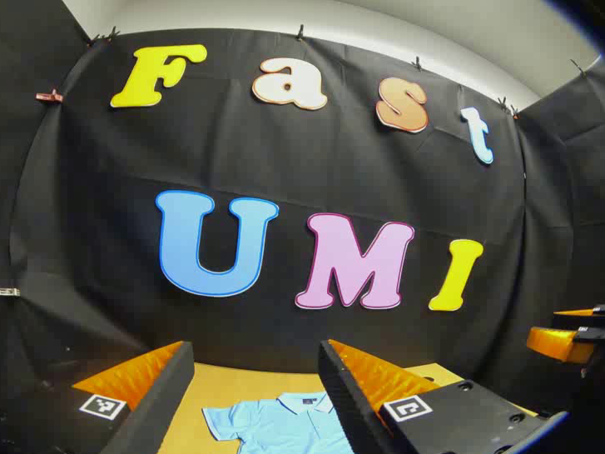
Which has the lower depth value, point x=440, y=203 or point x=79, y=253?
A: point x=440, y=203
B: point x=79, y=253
B
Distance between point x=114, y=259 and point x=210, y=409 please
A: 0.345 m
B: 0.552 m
B
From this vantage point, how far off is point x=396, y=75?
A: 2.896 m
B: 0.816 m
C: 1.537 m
B
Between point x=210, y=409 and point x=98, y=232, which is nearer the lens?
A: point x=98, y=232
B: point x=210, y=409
B
